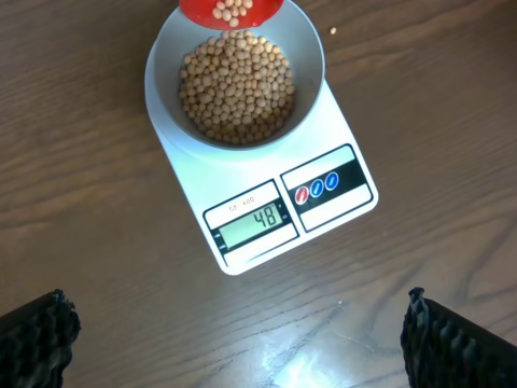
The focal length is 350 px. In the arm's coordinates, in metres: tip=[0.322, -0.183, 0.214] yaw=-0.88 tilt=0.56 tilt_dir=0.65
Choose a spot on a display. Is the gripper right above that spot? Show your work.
Display: pixel (260, 221)
Where the gripper would land: (234, 258)
Offset right in the picture ≈ 0.022 m
Offset up in the picture ≈ 0.033 m
Picture right, in the arm's axes = (cos(yaw), sin(yaw)) = (cos(-0.88), sin(-0.88)) = (0.637, -0.771)
Picture up, in the arm's axes = (-sin(yaw), cos(yaw)) = (0.771, 0.637)
Move = offset right * picture right + offset up * picture up = 0.022 * (0.637, -0.771) + 0.033 * (0.771, 0.637) = (0.039, 0.004) m
Goal = tip + move = (0.322, -0.183) + (0.039, 0.004) = (0.361, -0.179) m
Distance to move = sqrt(0.039^2 + 0.004^2) = 0.039 m
Lined up (within 0.02 m)? 0.039 >= 0.02, so no
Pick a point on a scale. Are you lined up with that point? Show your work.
Scale: pixel (275, 192)
Where the gripper would land: (234, 258)
Offset right in the picture ≈ 0.034 m
Offset up in the picture ≈ 0.057 m
Picture right, in the arm's axes = (cos(yaw), sin(yaw)) = (cos(-0.88), sin(-0.88)) = (0.637, -0.771)
Picture up, in the arm's axes = (-sin(yaw), cos(yaw)) = (0.771, 0.637)
Move = offset right * picture right + offset up * picture up = 0.034 * (0.637, -0.771) + 0.057 * (0.771, 0.637) = (0.066, 0.010) m
Goal = tip + move = (0.322, -0.183) + (0.066, 0.010) = (0.388, -0.173) m
Distance to move = sqrt(0.066^2 + 0.010^2) = 0.067 m
Lined up (within 0.02 m)? 0.067 >= 0.02, so no
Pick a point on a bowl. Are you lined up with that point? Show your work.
Bowl: pixel (289, 30)
Where the gripper would land: (234, 258)
Offset right in the picture ≈ 0.039 m
Offset up in the picture ≈ 0.174 m
Picture right, in the arm's axes = (cos(yaw), sin(yaw)) = (cos(-0.88), sin(-0.88)) = (0.637, -0.771)
Picture up, in the arm's axes = (-sin(yaw), cos(yaw)) = (0.771, 0.637)
Move = offset right * picture right + offset up * picture up = 0.039 * (0.637, -0.771) + 0.174 * (0.771, 0.637) = (0.159, 0.081) m
Goal = tip + move = (0.322, -0.183) + (0.159, 0.081) = (0.481, -0.102) m
Distance to move = sqrt(0.159^2 + 0.081^2) = 0.178 m
Lined up (within 0.02 m)? 0.178 >= 0.02, so no
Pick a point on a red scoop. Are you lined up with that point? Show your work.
Red scoop: pixel (205, 21)
Where the gripper would land: (234, 258)
Offset right in the picture ≈ -0.020 m
Offset up in the picture ≈ 0.153 m
Picture right, in the arm's axes = (cos(yaw), sin(yaw)) = (cos(-0.88), sin(-0.88)) = (0.637, -0.771)
Picture up, in the arm's axes = (-sin(yaw), cos(yaw)) = (0.771, 0.637)
Move = offset right * picture right + offset up * picture up = -0.020 * (0.637, -0.771) + 0.153 * (0.771, 0.637) = (0.105, 0.113) m
Goal = tip + move = (0.322, -0.183) + (0.105, 0.113) = (0.427, -0.070) m
Distance to move = sqrt(0.105^2 + 0.113^2) = 0.154 m
Lined up (within 0.02 m)? 0.154 >= 0.02, so no
